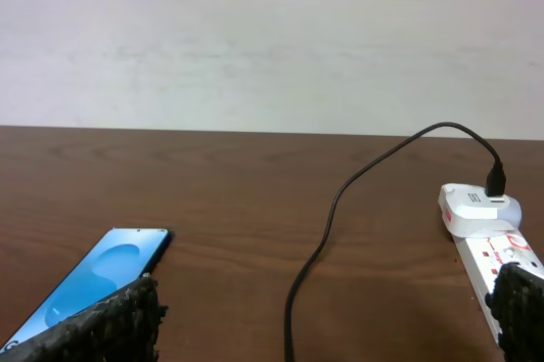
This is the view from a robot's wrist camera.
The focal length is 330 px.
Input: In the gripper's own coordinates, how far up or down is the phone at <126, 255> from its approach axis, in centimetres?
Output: Down 13.8 centimetres.
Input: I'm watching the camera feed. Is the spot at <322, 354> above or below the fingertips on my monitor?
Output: Below.
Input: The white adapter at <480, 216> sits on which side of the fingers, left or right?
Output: Right.
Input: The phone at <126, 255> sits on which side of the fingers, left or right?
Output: Left.
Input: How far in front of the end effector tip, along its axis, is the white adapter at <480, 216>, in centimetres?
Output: Roughly 20.7 centimetres.
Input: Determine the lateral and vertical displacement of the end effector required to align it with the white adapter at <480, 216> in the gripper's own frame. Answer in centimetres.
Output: Right 15.6 centimetres / down 9.1 centimetres.
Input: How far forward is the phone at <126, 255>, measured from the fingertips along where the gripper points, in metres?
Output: Roughly 0.205 metres.
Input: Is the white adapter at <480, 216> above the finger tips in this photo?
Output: Yes.
